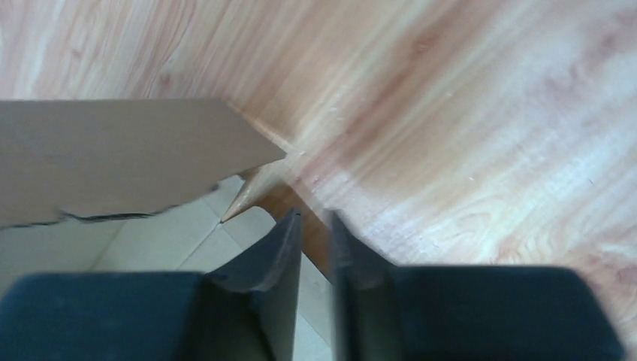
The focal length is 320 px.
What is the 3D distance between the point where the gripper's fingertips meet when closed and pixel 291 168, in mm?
52

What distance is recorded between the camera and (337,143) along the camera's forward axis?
180mm

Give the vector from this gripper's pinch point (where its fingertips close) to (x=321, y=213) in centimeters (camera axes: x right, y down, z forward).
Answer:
(0.9, 0.3, 4.7)

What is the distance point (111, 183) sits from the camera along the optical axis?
10.9 centimetres

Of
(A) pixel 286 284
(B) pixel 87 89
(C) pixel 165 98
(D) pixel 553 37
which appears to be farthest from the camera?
(B) pixel 87 89

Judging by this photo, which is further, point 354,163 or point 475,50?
point 354,163

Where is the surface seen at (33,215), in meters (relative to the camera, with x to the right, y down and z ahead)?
(-0.079, 0.010, 0.089)

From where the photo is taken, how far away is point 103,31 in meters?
0.219

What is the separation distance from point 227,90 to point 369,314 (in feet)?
0.581

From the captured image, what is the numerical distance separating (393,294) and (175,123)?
0.148 metres

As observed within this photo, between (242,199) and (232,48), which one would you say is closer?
(232,48)

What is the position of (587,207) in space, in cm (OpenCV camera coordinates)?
(12.3, 1.3, 14.4)

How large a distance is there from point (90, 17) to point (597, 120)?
29.9 cm

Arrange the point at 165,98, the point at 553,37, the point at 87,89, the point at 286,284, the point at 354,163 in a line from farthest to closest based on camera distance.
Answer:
the point at 87,89
the point at 165,98
the point at 354,163
the point at 553,37
the point at 286,284

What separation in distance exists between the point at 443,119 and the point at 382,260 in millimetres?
96

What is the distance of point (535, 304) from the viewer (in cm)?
3.1

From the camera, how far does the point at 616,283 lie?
0.149 metres

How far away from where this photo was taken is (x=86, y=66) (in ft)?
0.768

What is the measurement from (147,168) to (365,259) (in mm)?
90

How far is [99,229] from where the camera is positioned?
0.276m

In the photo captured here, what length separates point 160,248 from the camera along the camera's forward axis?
260mm

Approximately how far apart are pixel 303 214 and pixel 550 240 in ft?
0.425

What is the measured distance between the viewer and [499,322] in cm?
3.0

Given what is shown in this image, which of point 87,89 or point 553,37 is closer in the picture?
point 553,37

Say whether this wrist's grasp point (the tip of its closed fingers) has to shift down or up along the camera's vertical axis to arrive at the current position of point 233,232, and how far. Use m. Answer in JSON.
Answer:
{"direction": "down", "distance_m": 0.020}

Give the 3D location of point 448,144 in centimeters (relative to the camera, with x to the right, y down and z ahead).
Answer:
(6.6, -1.7, 15.9)

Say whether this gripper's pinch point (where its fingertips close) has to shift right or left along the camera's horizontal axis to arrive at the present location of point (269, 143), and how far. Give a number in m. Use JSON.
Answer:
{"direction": "left", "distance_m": 0.021}
